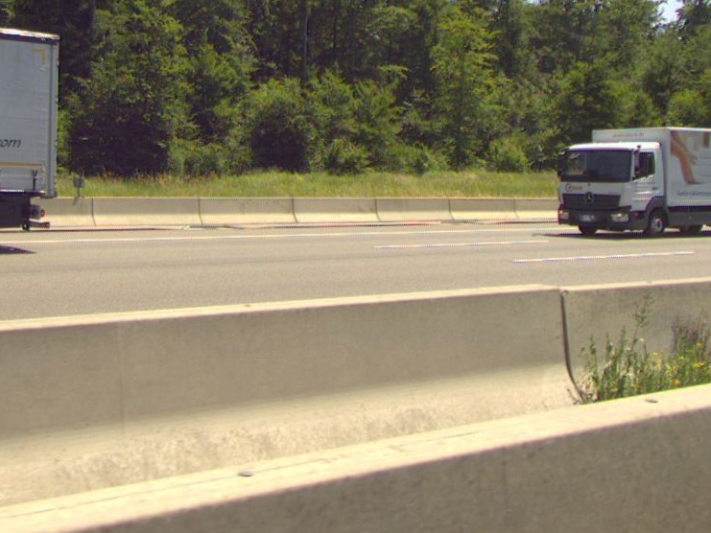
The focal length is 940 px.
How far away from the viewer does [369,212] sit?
3189 cm

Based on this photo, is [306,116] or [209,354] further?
[306,116]

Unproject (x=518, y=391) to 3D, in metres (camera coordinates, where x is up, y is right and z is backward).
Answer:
(-0.66, 0.87, -5.73)

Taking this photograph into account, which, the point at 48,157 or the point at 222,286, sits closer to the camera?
the point at 222,286

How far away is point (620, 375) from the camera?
5.82m

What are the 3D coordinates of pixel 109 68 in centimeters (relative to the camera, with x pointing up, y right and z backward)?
(369, -475, -1776)

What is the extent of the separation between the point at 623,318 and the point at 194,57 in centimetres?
5511

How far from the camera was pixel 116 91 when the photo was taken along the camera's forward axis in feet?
58.9

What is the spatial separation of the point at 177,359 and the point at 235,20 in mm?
67908

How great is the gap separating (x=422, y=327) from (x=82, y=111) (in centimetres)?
1379

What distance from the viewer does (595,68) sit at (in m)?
78.1

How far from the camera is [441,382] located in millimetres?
5374

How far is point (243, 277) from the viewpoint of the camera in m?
13.2

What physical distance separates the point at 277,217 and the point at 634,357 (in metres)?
23.2

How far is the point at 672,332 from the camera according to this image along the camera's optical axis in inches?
257

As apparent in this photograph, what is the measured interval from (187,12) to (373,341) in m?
70.3

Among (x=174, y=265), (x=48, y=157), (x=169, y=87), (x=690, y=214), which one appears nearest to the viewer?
(x=174, y=265)

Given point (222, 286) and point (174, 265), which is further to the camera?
point (174, 265)

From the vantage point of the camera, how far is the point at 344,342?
4885 millimetres

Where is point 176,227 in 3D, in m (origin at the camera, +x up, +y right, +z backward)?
(0.90, -4.53, -23.77)

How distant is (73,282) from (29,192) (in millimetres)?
6236

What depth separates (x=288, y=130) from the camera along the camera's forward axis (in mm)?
58187

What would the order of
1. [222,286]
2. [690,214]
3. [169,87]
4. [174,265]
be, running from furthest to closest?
[169,87] → [690,214] → [174,265] → [222,286]
